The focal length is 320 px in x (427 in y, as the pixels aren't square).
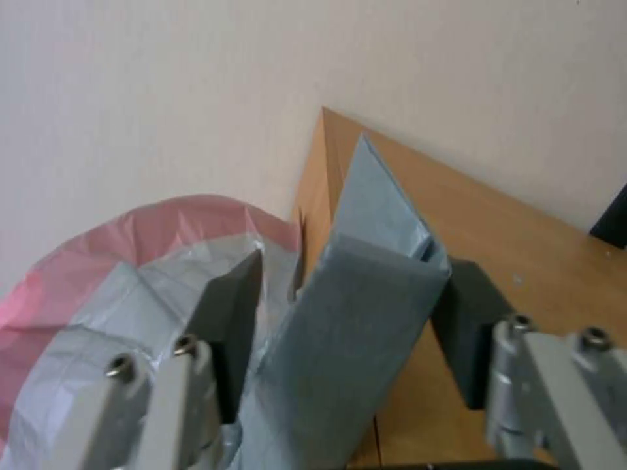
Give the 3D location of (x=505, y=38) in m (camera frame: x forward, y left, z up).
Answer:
(0.326, -0.198, 0.155)

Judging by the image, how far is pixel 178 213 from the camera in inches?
8.07

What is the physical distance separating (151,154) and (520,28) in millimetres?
411

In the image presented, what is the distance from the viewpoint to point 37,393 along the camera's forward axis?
0.136 m

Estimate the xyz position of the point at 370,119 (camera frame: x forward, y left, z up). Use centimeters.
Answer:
(35.9, -6.4, 10.0)

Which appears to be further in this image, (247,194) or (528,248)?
(247,194)

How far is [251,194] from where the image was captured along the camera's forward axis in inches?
15.55

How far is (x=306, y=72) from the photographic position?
33.4 centimetres

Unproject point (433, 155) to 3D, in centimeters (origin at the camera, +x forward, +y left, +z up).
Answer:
(38.0, -14.3, 7.4)

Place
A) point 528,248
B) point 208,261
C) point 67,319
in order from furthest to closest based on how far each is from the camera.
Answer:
point 528,248 → point 208,261 → point 67,319

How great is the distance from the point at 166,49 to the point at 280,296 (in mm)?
232

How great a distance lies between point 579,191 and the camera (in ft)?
1.345

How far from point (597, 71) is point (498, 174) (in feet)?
0.402

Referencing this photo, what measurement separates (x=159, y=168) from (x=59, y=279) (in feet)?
0.808

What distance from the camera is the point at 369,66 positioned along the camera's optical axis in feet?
1.093

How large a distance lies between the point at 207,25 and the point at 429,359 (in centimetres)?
30.1

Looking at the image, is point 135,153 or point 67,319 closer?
point 67,319

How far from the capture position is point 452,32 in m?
0.321

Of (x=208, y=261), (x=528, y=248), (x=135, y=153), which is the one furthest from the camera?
(x=135, y=153)

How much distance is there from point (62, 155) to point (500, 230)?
18.56 inches

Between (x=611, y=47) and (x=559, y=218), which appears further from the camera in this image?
(x=559, y=218)

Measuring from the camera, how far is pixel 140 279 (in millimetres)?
169

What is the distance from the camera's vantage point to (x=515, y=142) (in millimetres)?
377
